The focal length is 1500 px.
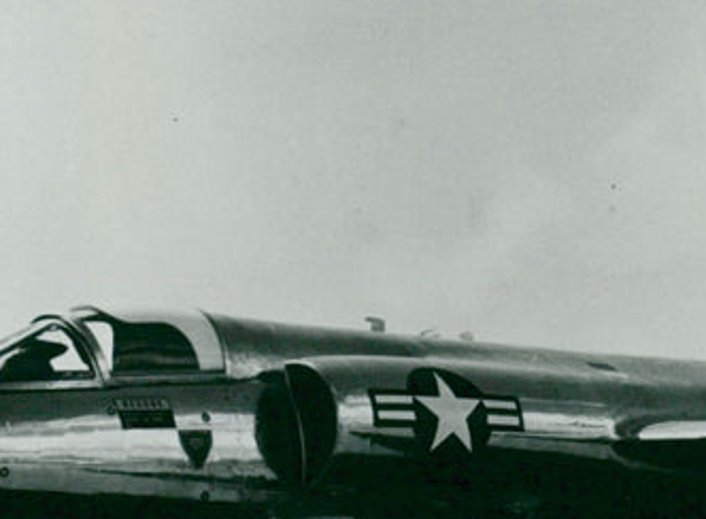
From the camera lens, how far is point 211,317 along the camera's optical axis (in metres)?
11.6

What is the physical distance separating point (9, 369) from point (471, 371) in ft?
11.4

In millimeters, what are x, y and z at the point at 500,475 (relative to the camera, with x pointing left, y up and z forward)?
(-1127, -1651, 11352)

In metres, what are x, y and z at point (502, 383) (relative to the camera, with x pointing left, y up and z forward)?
(-1.17, -0.97, 11.65)

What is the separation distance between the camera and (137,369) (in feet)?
35.7

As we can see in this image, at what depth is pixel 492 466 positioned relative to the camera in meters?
11.3

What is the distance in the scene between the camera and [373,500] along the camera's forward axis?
10.9 meters

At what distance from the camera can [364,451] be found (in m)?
10.7

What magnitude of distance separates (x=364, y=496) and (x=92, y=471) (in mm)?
1949

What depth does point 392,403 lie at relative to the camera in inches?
428

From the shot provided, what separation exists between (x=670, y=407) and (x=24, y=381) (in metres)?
5.50

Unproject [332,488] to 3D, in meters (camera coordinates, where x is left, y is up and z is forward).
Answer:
(0.15, -1.65, 10.78)

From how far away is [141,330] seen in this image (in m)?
11.1

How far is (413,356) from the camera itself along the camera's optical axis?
39.6 ft

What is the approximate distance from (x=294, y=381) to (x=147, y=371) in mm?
1050

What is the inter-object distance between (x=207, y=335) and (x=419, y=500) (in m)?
2.02

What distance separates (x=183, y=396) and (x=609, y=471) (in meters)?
3.50

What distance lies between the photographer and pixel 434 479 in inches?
434
